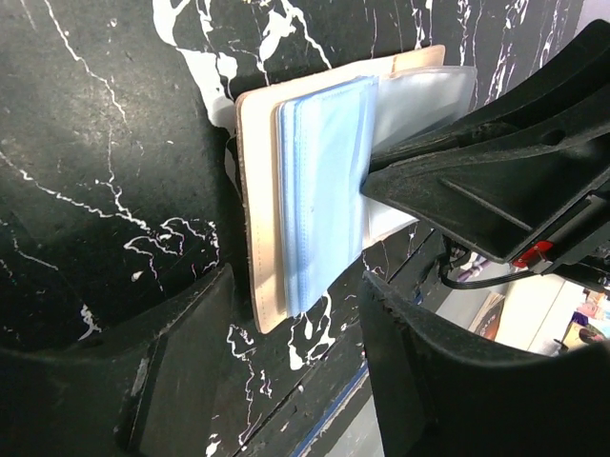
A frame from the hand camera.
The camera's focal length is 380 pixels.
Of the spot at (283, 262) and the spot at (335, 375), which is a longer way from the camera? Of the spot at (283, 262) and the spot at (335, 375), the one sitting further away is the spot at (335, 375).
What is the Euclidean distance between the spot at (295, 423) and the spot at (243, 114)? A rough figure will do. Measured point to point, the spot at (295, 423) and the spot at (243, 114) are 22 centimeters apart.
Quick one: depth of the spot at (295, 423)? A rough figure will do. The spot at (295, 423) sits 26 centimeters from the camera.
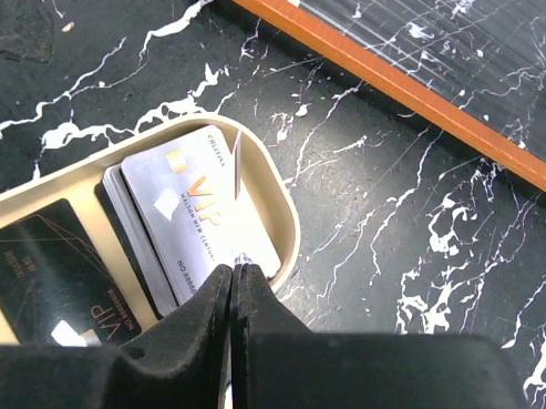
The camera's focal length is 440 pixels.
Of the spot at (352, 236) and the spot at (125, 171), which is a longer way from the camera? Of the spot at (352, 236) and the spot at (125, 171), the one sitting further away is the spot at (352, 236).
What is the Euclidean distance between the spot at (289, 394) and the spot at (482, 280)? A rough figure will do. Measured point to point, the spot at (289, 394) and the spot at (482, 280) are 32 centimeters apart.
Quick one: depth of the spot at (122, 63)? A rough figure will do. The spot at (122, 63) sits 25 centimeters from the camera.
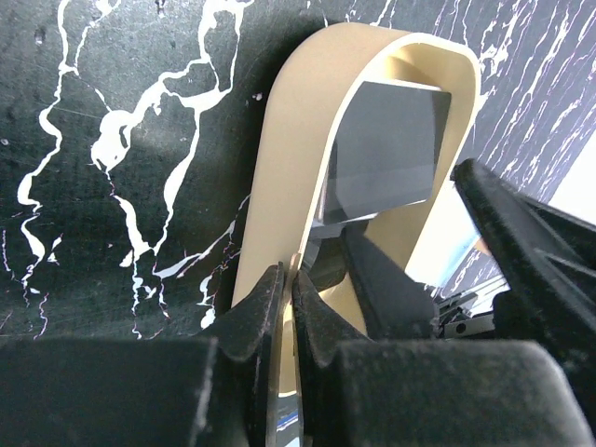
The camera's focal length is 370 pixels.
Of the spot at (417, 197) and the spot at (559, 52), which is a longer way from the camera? Of the spot at (417, 197) and the spot at (559, 52), the one sitting further away is the spot at (559, 52).
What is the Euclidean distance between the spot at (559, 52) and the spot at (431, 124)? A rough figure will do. Measured point to point, the spot at (559, 52) and the spot at (431, 124) are 26 centimeters apart.
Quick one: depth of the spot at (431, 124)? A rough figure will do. The spot at (431, 124) sits 17 centimeters from the camera.
